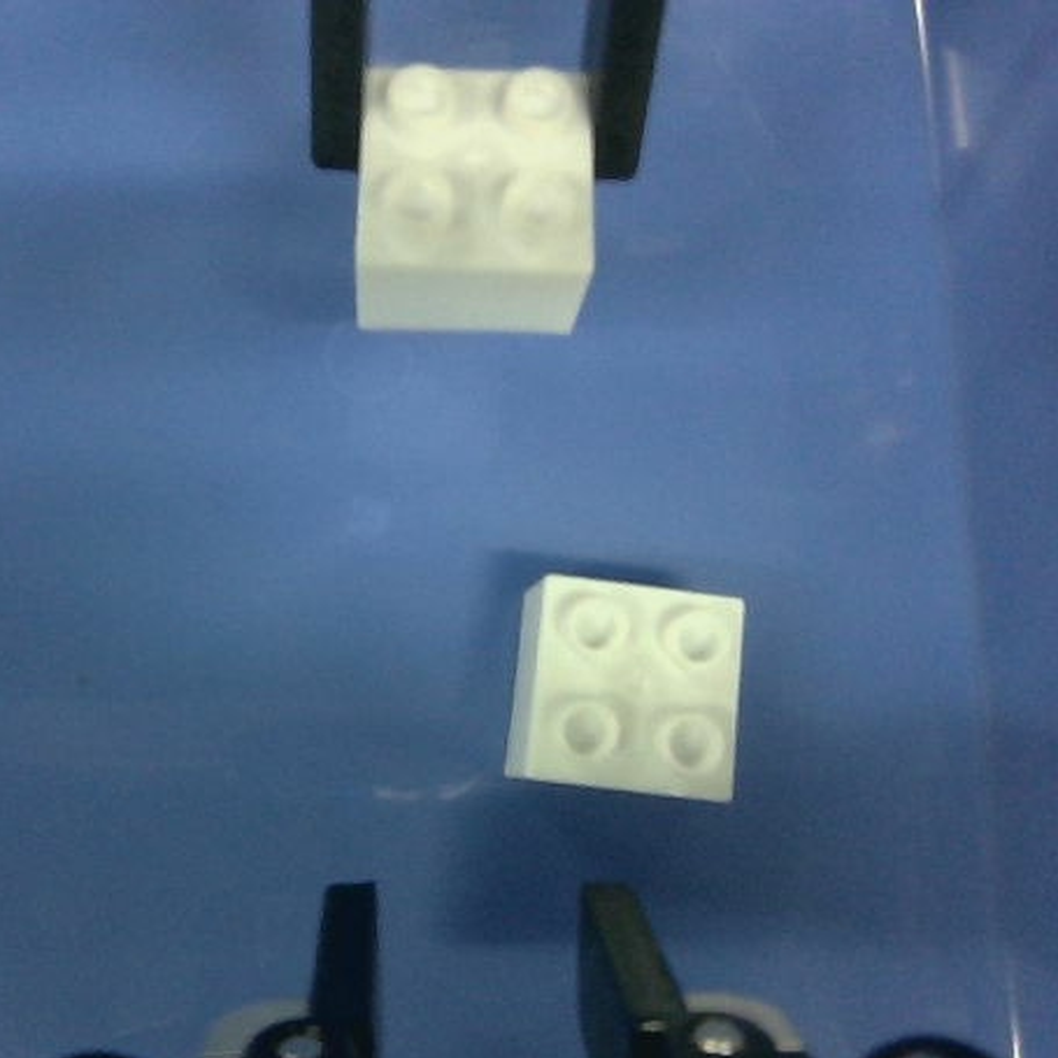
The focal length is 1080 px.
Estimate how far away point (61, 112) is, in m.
0.187
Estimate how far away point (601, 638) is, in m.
0.157
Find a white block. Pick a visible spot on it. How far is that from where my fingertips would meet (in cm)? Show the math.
Where the fingertips would meet: at (480, 948), depth: about 16.0 cm
White block: at (631, 668), depth: about 15.7 cm
Forward = object depth - fingertip depth = 15.7 - 16.0 = -0.3 cm
Right of the fingertips: about 2.2 cm
Down from the fingertips: about -4.2 cm
Straight-line distance = sqrt(forward^2 + right^2 + down^2) = sqrt((-0.3)^2 + 2.2^2 + (-4.2)^2) = 4.8 cm
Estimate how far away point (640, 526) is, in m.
0.182
